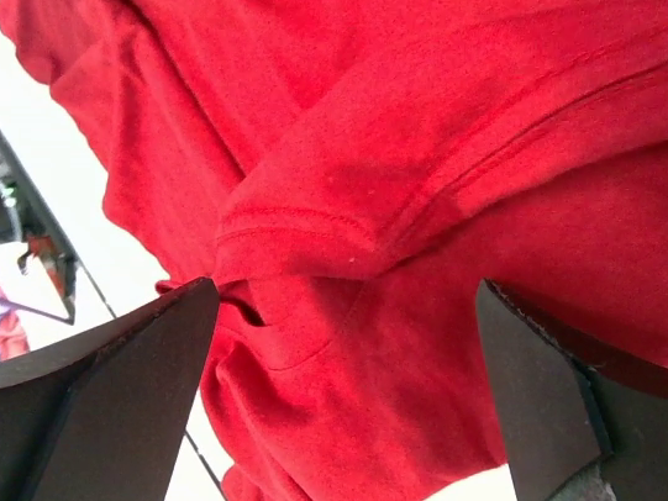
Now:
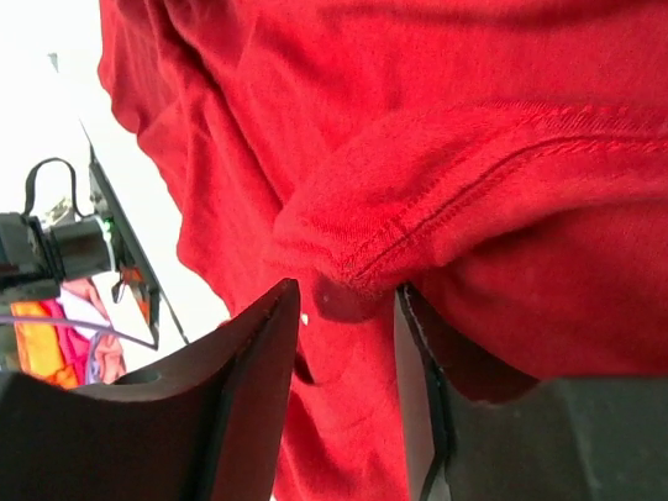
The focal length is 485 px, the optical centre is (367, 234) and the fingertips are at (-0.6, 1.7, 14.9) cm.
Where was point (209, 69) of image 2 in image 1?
[138, 3]
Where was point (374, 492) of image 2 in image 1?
[330, 418]
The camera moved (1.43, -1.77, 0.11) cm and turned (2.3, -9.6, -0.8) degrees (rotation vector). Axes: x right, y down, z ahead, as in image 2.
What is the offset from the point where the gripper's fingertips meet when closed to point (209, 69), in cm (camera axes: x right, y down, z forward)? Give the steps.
In image 1: (138, 3)
Lens distortion: small
Corrected for the turn = (138, 3) rotated by (-2.3, 9.6, 0.8) degrees = (237, 37)
Parallax in y = 37 - 69 = -32 px
Pixels from centre = 37 - 234 = -197 px
Depth = (focal length * move down - pixels from centre * move ahead) / parallax = (485 * (-1.77) - (-197) * 0.11) / (-32) = (-858.45 - (-21.67)) / (-32) = -836.78 / (-32) = 26.1 cm
Right of the camera = (x - centre x) * depth / focal length = (209 - 367) * 26.1 / 485 = -8.5 cm
Down from the camera = (y - centre y) * depth / focal length = (69 - 234) * 26.1 / 485 = -8.9 cm
Offset = (right, down, depth) - fingertips = (-8.5, -8.9, 26.1) - (-0.6, 1.7, 14.9) = (-7.9, -10.6, 11.2) cm
Between the fingers? no
